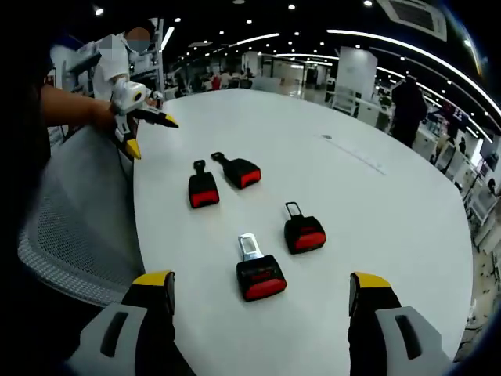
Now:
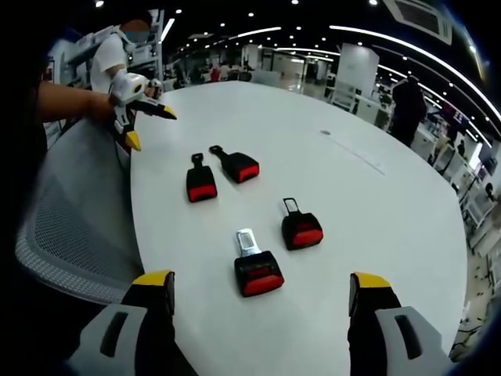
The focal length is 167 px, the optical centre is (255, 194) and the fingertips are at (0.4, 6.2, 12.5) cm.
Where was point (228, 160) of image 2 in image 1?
[230, 166]
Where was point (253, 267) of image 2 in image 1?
[255, 271]
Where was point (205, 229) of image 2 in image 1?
[208, 235]
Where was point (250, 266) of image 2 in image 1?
[252, 270]
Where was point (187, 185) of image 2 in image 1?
[189, 191]
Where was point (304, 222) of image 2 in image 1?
[307, 226]
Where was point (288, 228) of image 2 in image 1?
[291, 232]
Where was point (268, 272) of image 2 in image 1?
[270, 276]
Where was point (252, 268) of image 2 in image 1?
[254, 272]
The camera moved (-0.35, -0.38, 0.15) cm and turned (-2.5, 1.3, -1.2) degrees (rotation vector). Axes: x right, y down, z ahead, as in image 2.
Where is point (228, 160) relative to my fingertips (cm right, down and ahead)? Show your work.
Same point in image 1: (230, 166)
Lens distortion: small
Corrected for the turn = (230, 166) rotated by (2.5, -1.3, 1.2) degrees = (227, 158)
Disparity in y = 158 - 160 = -2 px, too small to triangulate
Depth by eye: about 32.2 cm
Right of the camera: about -5.3 cm
Down from the camera: about -6.8 cm
Offset = (right, down, depth) - fingertips = (-5.3, -6.8, 32.2) - (0.4, 6.2, 12.5) = (-5.7, -13.0, 19.7) cm
Between the fingers? no
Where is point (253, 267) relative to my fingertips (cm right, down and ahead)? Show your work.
Same point in image 1: (255, 271)
Lens distortion: small
Corrected for the turn = (255, 271) rotated by (2.5, -1.3, 1.2) degrees = (250, 262)
Disparity in y = 262 - 267 = -5 px, too small to triangulate
Depth by eye: about 18.0 cm
Right of the camera: about -0.3 cm
Down from the camera: about 8.4 cm
Offset = (right, down, depth) - fingertips = (-0.3, 8.4, 18.0) - (0.4, 6.2, 12.5) = (-0.7, 2.2, 5.5) cm
Between the fingers? no
